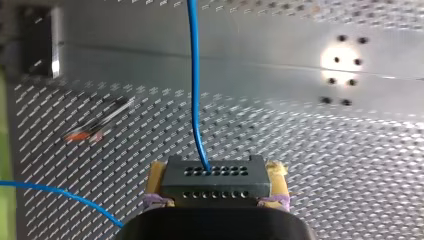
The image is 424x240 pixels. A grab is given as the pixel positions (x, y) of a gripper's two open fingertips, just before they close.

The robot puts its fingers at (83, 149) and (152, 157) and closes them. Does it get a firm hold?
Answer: No

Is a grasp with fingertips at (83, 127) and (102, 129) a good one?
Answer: No

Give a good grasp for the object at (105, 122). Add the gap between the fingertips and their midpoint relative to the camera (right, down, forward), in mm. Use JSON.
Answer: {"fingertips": [[87, 113], [97, 144]], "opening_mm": 38, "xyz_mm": [-138, 0, 345]}

